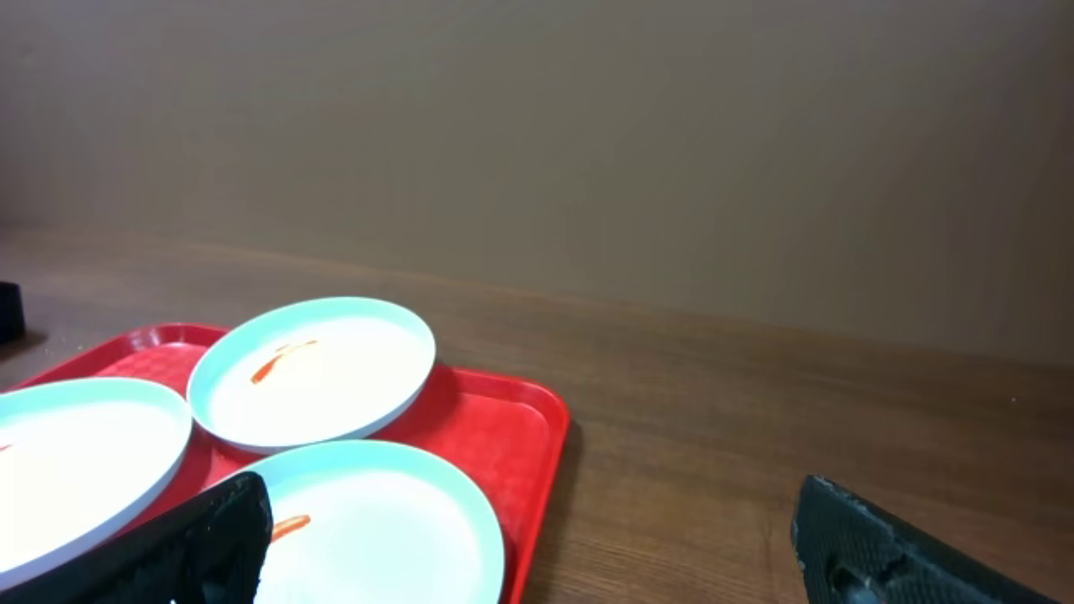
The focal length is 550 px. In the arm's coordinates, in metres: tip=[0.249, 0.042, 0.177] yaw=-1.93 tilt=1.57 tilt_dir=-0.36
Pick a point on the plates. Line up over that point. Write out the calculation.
Plates: at (311, 369)
Where the gripper would land: below the image
Gap right in the image ≈ -0.171 m
Gap up in the image ≈ 0.305 m
Image right, in the arm's axes = (cos(yaw), sin(yaw)) = (cos(-1.93), sin(-1.93)) = (-0.352, -0.936)
Image up, in the arm's axes = (-sin(yaw), cos(yaw)) = (0.936, -0.352)
Move = gap right × image right + gap up × image up = -0.171 × (-0.352, -0.936) + 0.305 × (0.936, -0.352) = (0.346, 0.053) m
New position = tip + move = (0.249, 0.042) + (0.346, 0.053) = (0.595, 0.095) m
Length of the move = √(0.346² + 0.053²) = 0.350 m
Lined up before moving (within 0.02 m)? 0.350 ≥ 0.02, so no
